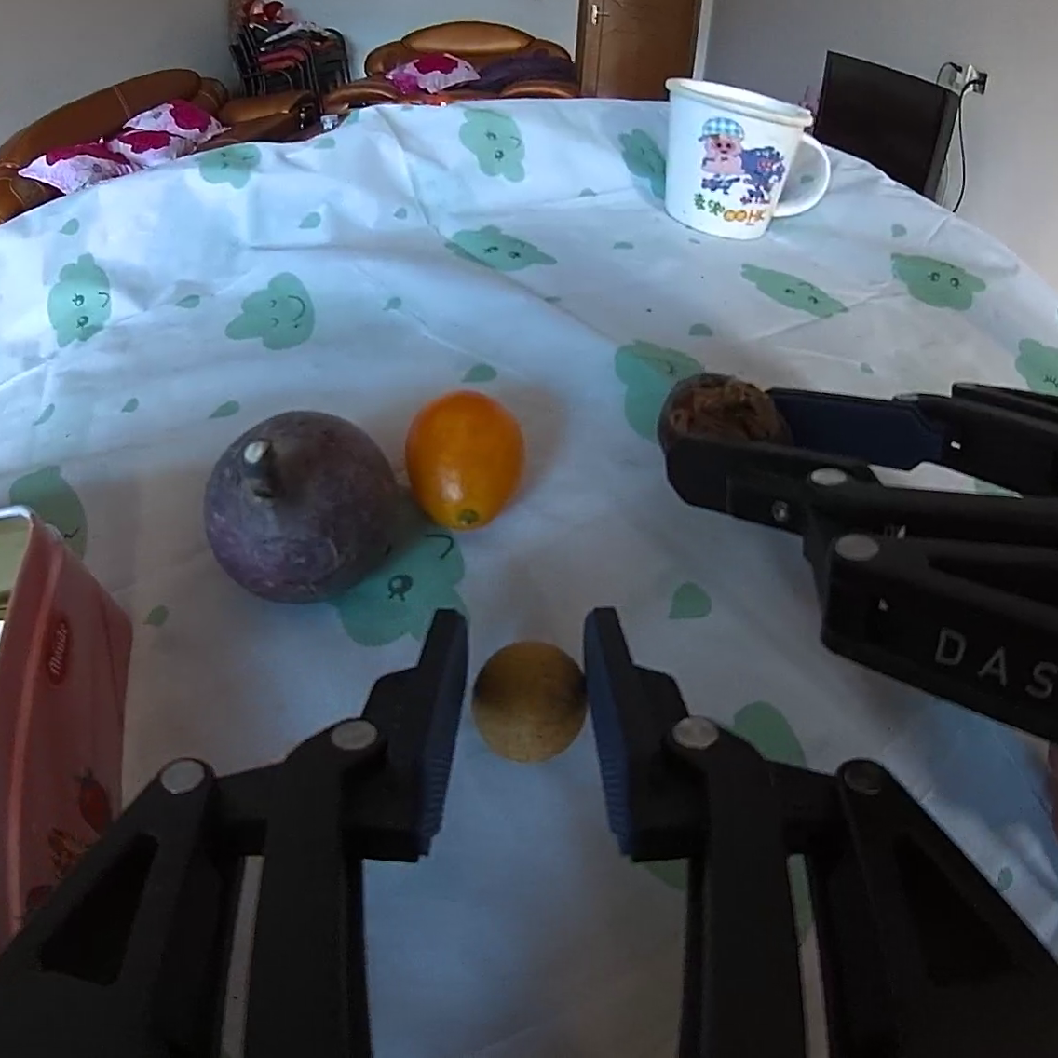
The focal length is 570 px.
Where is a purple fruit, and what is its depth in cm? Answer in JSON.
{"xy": [304, 496], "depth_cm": 11.9}
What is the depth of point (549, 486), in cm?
17.7
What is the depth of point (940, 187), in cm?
112.0
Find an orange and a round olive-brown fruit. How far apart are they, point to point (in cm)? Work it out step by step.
Orange: at (464, 446), depth ≈ 15.0 cm
Round olive-brown fruit: at (531, 685), depth ≈ 11.2 cm
Offset in the image plane ≈ 5.4 cm
Depth offset = 15.0 - 11.2 = 3.8 cm
Straight-line distance = √(offset in the image plane² + depth offset²) = √(5.4² + 3.8²) = 6.6 cm
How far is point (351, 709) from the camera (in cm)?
12.6
